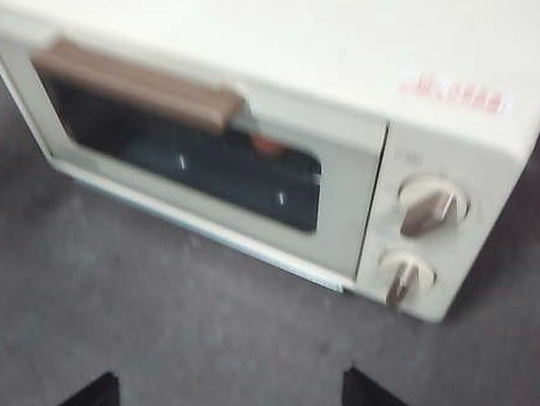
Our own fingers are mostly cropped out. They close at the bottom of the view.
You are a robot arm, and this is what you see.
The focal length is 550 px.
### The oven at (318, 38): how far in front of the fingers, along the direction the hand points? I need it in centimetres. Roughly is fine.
approximately 22 centimetres

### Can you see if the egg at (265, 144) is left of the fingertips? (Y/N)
N

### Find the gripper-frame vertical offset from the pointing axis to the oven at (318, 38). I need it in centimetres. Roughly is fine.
7 centimetres up

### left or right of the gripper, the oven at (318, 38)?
right

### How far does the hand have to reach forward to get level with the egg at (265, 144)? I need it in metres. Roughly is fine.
approximately 0.24 metres

